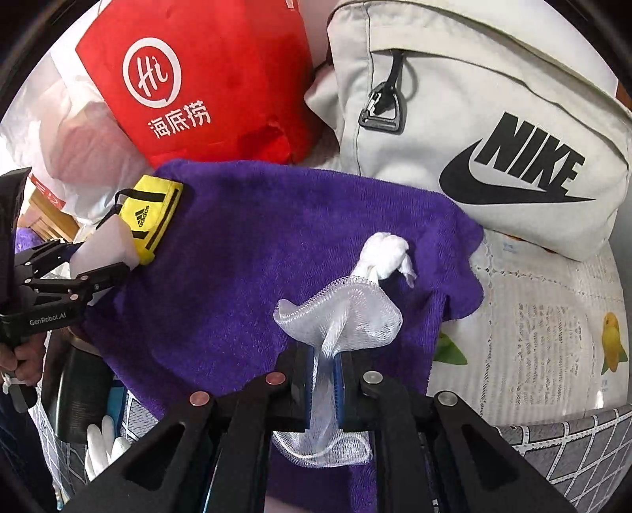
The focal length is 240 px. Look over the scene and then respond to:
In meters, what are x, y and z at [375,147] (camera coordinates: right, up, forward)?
(0.039, 0.087, 0.156)

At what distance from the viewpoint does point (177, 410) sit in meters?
0.05

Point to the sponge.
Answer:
(103,245)

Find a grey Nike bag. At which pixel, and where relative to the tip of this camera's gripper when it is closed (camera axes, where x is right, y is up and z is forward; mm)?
(493, 130), offset (109, 124, -22)

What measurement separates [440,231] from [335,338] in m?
0.10

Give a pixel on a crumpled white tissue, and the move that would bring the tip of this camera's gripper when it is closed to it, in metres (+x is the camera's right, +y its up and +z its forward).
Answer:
(385, 254), offset (0.038, 0.045, 0.015)

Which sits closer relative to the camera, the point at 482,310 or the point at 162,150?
the point at 482,310

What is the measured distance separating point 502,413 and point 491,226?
141 millimetres

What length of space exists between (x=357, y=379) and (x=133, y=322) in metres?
0.21

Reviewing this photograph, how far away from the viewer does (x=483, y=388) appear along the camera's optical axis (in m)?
0.12

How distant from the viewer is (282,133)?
7.65 inches

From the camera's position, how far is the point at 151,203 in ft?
0.72

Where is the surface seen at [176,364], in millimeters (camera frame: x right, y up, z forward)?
(-111, -73, 153)

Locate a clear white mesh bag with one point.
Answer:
(339, 315)

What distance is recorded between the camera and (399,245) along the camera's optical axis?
0.475 feet

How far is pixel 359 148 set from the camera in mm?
164

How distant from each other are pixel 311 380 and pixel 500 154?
6.68 inches

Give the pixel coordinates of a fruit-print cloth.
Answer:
[553,323]

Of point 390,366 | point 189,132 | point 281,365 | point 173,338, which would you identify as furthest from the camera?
point 189,132

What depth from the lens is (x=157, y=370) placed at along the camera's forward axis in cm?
14.8

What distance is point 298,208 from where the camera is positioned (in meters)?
0.20

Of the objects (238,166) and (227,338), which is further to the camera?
(238,166)
